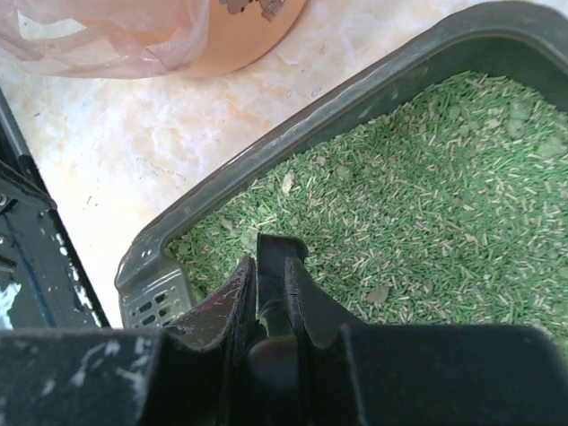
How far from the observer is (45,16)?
0.584 ft

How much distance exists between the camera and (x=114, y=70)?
0.232 metres

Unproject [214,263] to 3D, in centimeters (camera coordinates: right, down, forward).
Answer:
(-5.6, 4.1, 28.6)

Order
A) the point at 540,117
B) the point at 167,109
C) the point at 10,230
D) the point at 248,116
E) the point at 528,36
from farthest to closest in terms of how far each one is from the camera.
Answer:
the point at 10,230
the point at 167,109
the point at 248,116
the point at 540,117
the point at 528,36

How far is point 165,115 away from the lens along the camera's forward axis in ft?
1.190

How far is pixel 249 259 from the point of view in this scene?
0.142 meters

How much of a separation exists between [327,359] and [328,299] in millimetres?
56

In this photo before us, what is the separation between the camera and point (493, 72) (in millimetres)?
231

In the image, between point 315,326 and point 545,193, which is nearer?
point 315,326

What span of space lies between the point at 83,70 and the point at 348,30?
0.210 m

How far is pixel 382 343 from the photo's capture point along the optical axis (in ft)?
0.111

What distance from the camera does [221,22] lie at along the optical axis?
0.250 meters

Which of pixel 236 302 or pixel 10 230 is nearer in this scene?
pixel 236 302

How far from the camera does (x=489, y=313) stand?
22.9 centimetres

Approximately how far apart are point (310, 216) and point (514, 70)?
16.0 cm

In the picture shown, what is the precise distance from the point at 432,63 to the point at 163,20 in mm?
167

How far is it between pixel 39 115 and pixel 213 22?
12.55 inches

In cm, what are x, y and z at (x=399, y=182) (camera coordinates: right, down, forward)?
(8.4, -2.2, 25.4)

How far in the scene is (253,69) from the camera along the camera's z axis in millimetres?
329

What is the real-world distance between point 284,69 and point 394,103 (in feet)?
0.369

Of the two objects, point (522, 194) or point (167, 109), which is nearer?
point (522, 194)

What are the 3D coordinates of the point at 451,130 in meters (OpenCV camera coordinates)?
(0.122, -0.060, 0.255)

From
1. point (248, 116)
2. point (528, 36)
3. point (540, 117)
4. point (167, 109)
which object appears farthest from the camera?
point (167, 109)
